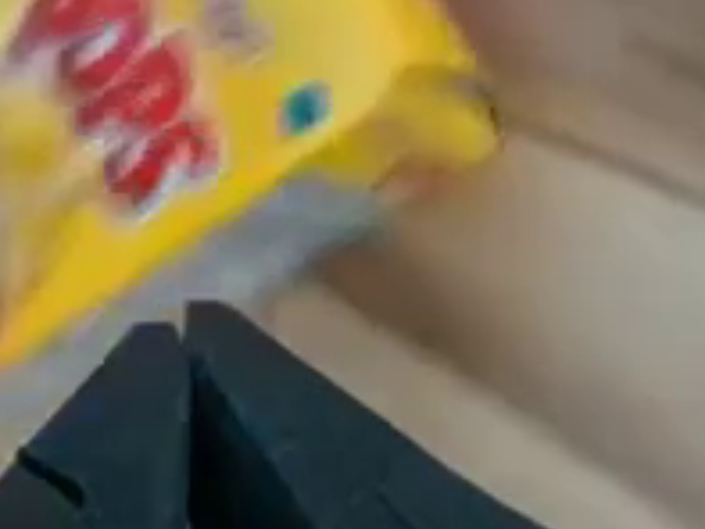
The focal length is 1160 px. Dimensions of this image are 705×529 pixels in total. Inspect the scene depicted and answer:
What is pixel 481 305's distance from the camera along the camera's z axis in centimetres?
21.7

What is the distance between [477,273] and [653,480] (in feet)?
0.143

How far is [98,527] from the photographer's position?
64mm

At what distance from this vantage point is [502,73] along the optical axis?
0.720 feet

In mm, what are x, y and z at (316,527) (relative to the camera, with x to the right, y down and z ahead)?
(-2, 15, 67)

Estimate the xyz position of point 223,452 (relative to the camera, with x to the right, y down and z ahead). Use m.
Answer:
(-0.009, 0.013, 0.084)

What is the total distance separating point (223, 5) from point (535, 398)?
85 millimetres

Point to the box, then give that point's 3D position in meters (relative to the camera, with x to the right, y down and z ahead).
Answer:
[148, 80], at (-0.035, -0.032, 0.197)

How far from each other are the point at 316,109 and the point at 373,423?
107mm

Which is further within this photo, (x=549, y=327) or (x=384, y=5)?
(x=549, y=327)

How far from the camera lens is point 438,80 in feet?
0.621

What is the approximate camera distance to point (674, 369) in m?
0.201

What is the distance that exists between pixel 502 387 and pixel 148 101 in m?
0.079

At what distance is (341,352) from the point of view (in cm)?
23.0

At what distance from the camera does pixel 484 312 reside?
217 mm

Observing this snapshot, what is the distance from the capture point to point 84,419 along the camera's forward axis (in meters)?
0.078
